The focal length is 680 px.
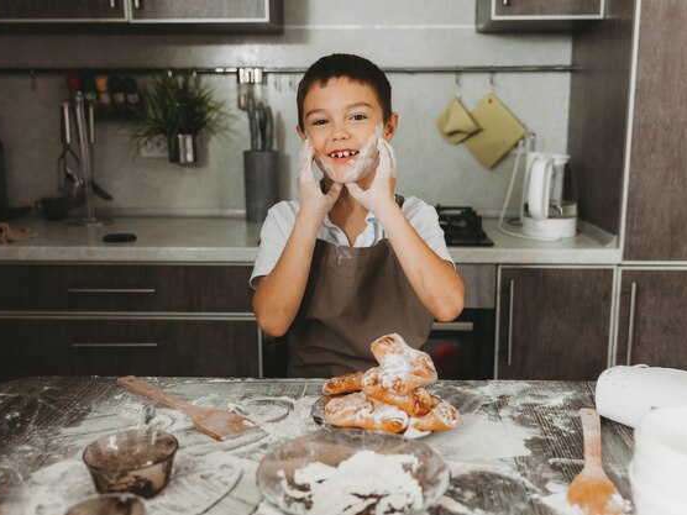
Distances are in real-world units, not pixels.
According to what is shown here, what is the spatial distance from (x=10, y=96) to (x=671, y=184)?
8.00 feet

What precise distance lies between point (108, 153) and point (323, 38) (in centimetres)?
97

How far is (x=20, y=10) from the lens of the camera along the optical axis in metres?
2.27

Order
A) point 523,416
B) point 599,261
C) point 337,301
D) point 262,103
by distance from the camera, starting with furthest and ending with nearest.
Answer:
point 262,103 > point 599,261 > point 337,301 > point 523,416

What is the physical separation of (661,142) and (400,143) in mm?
980

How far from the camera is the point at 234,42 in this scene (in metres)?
2.62

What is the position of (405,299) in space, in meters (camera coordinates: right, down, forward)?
(0.14, 0.09, 1.50)

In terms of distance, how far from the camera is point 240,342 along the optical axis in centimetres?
219

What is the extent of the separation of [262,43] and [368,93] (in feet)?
4.40

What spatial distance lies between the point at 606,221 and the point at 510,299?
0.42 m

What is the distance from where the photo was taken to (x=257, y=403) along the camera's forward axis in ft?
3.39

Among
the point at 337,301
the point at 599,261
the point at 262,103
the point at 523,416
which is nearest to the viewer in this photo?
the point at 523,416

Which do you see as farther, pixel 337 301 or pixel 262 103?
pixel 262 103

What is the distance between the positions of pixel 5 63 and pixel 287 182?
1.18 metres

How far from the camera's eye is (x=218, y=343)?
2.19 m

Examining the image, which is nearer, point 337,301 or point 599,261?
point 337,301

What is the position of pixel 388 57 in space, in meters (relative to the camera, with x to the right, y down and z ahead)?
(0.17, -0.77, 2.60)

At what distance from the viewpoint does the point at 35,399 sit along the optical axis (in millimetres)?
1066

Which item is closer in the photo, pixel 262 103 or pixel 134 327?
pixel 134 327

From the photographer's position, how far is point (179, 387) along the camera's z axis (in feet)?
3.63

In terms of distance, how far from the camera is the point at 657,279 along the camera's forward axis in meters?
2.10

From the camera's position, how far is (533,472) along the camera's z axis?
824 mm

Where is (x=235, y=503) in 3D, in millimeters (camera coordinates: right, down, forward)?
(-121, 276, 761)
